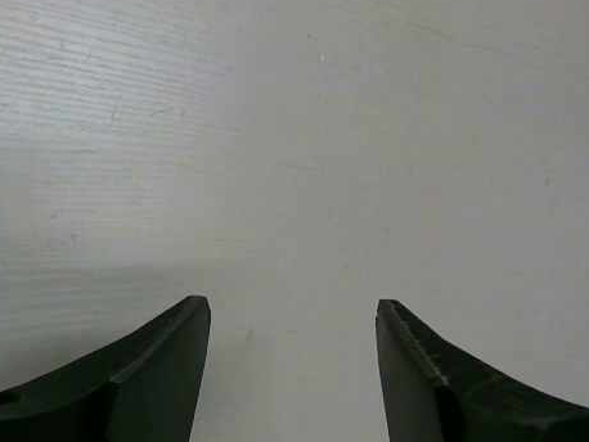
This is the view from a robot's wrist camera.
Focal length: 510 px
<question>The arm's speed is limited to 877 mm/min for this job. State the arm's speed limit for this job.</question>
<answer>877 mm/min</answer>
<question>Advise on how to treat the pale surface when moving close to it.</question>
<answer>Approach slowly and avoid scraping it.</answer>
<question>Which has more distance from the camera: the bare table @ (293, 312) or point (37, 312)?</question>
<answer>the bare table @ (293, 312)</answer>
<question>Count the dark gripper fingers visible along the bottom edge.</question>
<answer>Two</answer>
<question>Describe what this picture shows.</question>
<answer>Two black gripper fingers reach in from the bottom corners over an empty, pale, scuffed surface with faint lines at the upper left.</answer>
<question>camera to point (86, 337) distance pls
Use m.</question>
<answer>approx. 0.214 m</answer>
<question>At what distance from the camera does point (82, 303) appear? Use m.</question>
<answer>approx. 0.213 m</answer>
